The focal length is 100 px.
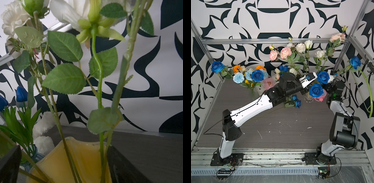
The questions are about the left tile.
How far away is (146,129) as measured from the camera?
449 mm

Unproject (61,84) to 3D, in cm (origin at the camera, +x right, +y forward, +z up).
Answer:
(-3.1, 10.2, 0.6)

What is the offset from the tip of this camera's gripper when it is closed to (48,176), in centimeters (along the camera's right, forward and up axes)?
(-4.6, 5.8, -7.6)

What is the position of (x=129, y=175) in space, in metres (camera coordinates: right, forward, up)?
(0.022, 0.069, -0.048)

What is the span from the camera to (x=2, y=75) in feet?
1.682

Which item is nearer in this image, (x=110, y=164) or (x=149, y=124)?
(x=110, y=164)

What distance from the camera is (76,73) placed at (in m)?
0.113

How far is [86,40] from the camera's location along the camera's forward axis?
0.140 meters

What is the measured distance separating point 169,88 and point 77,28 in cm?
33.9

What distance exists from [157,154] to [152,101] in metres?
0.152

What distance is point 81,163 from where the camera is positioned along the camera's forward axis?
17.0 cm

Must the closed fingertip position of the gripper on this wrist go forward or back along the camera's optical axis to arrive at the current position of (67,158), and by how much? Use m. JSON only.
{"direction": "forward", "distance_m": 0.075}

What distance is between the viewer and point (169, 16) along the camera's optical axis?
0.925ft

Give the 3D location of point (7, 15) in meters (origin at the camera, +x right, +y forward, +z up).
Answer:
(-0.150, 0.155, 0.128)

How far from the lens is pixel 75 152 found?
16.8cm

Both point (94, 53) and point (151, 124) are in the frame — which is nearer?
point (94, 53)

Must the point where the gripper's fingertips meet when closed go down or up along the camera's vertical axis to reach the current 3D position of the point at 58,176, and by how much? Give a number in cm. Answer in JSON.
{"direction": "down", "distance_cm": 7.8}

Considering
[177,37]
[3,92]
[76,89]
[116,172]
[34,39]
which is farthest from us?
[3,92]

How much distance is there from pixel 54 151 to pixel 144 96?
335 millimetres

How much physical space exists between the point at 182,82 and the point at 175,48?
92 millimetres

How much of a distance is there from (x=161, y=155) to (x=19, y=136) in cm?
41.8

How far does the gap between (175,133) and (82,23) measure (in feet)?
1.565

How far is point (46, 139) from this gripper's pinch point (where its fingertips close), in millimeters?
335

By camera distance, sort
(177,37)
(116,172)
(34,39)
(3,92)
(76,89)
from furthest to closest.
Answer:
(3,92) > (177,37) > (34,39) > (76,89) > (116,172)

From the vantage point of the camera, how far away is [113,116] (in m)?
0.120

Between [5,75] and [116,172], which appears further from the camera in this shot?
[5,75]

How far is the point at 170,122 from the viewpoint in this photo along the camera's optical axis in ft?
1.359
